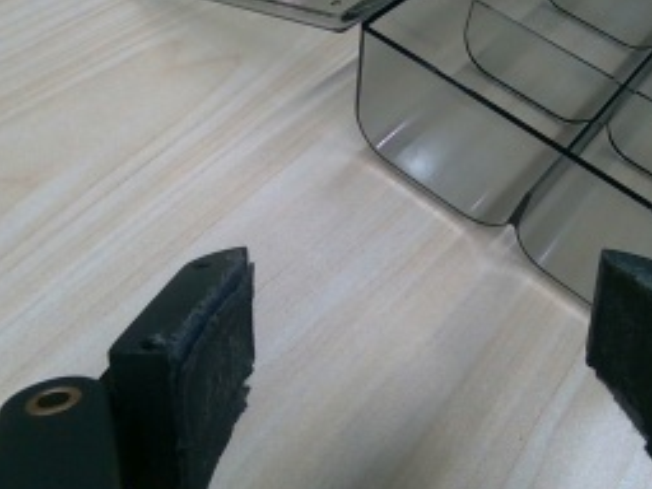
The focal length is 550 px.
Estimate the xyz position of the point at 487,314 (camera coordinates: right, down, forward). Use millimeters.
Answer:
(46, 20, 153)

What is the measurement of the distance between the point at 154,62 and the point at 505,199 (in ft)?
0.435

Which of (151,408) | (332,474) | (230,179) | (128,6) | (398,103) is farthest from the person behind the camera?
(128,6)

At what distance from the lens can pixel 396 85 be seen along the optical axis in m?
0.151

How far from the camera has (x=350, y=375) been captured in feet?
0.470

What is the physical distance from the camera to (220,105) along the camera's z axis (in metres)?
0.192

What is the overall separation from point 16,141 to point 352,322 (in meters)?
0.120

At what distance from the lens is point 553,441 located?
0.135 m

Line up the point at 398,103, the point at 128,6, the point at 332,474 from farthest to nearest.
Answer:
the point at 128,6
the point at 398,103
the point at 332,474

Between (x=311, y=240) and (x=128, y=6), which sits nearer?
(x=311, y=240)

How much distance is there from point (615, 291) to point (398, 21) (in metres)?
0.110

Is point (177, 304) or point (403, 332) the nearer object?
point (177, 304)

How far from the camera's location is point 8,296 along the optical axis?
0.502ft

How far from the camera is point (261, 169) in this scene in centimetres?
17.8

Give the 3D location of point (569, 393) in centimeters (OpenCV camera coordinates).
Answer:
(6.5, 4.0, 14.2)

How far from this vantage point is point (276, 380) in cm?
14.2

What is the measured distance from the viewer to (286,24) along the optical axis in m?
0.217

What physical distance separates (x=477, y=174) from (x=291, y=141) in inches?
2.55

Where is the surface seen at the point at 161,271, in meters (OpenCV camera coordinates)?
(-0.045, 0.007, 0.158)

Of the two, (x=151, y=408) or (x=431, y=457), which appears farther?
(x=431, y=457)

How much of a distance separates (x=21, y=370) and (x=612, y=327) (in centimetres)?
13.5

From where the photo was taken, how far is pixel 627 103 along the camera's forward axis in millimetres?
199

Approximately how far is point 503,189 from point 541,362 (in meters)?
0.049
